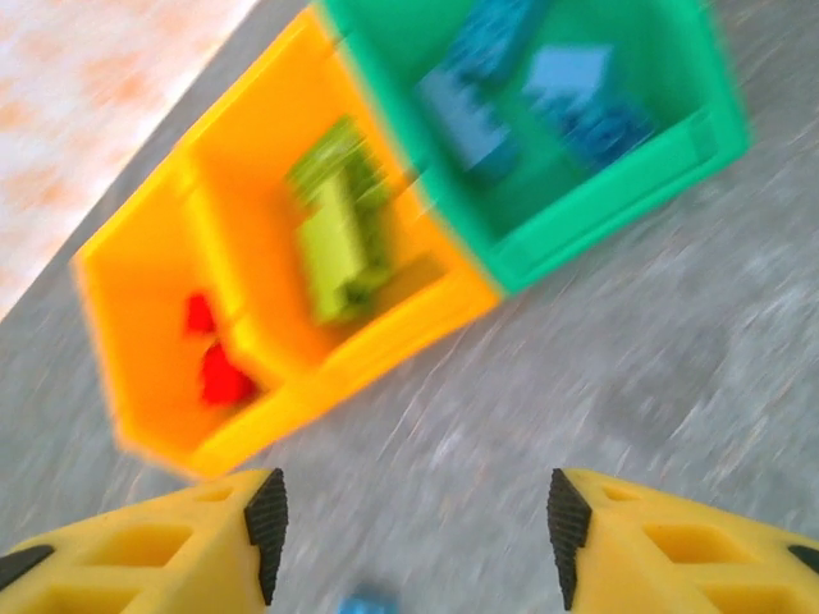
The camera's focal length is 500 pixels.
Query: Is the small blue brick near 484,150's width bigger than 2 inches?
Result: No
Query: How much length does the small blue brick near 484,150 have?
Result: 2.8 inches
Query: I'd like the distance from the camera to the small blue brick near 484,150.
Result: 10.2 inches
